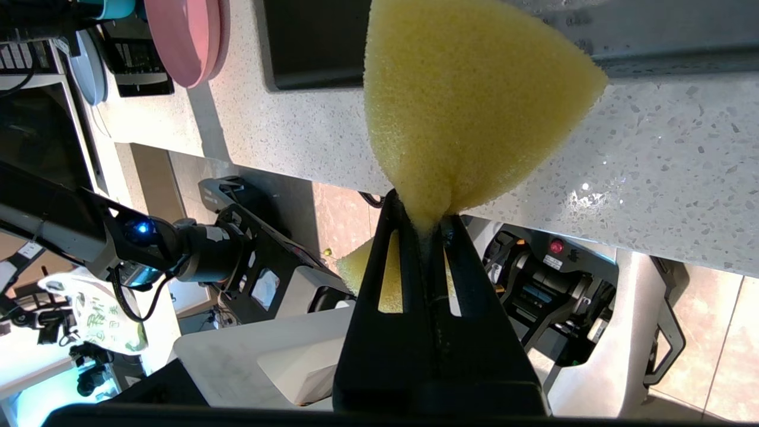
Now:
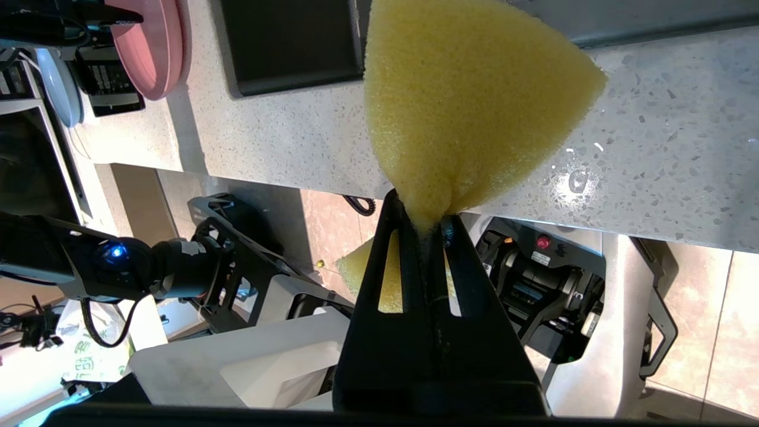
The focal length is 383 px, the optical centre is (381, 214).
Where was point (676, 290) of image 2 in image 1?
[685, 301]
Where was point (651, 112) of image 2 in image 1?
[709, 143]
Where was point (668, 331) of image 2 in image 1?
[676, 342]
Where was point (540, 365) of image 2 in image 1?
[541, 365]
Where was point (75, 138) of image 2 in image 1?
[96, 116]
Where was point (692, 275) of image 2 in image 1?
[702, 287]
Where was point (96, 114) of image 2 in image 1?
[121, 94]
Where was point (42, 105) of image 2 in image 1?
[65, 81]
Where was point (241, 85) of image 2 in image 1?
[277, 78]
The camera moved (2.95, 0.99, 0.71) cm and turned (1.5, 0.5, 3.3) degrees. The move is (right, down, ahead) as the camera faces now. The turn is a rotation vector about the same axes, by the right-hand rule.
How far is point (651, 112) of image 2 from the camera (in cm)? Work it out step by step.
In image 1: (709, 143)
Lens distortion: small
With the camera's turn undone = (709, 143) rotated by (-1.5, -0.5, -3.3) degrees = (697, 135)
Shift in x = 697 − 651 = 46 px
Pixels from centre = 697 − 381 = 316 px
Depth = (focal length × move right − pixels from centre × move ahead) ÷ shift = (383 × 2.95 − 316 × 0.71) ÷ 46 = (1129.85 − 224.36) ÷ 46 = 905.49 ÷ 46 = 19.7 cm
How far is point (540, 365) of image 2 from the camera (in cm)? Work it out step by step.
In image 1: (541, 365)
Lens distortion: small
With the camera's turn undone = (541, 365) rotated by (-1.5, -0.5, -3.3) degrees = (547, 367)
Shift in x = 547 − 540 = 7 px, too small to triangulate
Estimated depth ≈ 107.5 cm
